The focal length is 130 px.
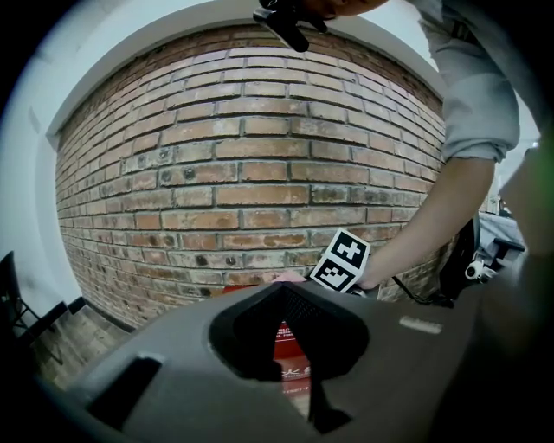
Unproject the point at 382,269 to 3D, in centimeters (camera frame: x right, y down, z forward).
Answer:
(16.9, 8.2, 17.4)

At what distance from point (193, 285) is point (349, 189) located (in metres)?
0.556

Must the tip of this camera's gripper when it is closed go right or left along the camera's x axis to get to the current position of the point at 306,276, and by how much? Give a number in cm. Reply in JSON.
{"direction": "right", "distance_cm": 6.4}

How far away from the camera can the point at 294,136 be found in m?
0.298

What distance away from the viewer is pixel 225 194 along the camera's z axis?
0.310 metres

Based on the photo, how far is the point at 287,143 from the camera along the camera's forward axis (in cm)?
30.0

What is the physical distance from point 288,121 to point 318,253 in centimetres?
36.9

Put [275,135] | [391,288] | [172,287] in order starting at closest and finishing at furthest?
[275,135] < [172,287] < [391,288]

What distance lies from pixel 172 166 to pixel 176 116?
0.498ft

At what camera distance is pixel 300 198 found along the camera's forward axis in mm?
329

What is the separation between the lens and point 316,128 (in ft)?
0.975

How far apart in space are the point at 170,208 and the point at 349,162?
0.515m

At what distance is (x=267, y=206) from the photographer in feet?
1.068

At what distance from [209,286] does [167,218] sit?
241mm

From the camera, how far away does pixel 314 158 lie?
313 mm

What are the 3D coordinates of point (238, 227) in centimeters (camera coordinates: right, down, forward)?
(-10.5, 2.1, 33.0)

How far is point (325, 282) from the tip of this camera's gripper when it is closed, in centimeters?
12.5

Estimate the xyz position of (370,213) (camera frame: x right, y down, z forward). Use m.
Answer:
(0.286, -0.021, 0.356)

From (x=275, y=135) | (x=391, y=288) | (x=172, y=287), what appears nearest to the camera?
(x=275, y=135)

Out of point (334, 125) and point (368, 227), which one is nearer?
point (334, 125)

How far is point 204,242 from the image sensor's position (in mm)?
328

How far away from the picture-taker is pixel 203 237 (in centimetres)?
32.5

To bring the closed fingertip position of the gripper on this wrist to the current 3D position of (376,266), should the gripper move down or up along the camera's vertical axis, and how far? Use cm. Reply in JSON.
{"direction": "down", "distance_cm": 2.4}

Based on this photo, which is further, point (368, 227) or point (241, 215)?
point (368, 227)

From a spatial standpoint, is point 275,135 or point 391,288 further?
point 391,288

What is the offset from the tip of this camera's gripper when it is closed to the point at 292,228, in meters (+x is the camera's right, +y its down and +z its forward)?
(0.027, -0.030, 0.232)

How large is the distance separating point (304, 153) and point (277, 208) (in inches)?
6.16
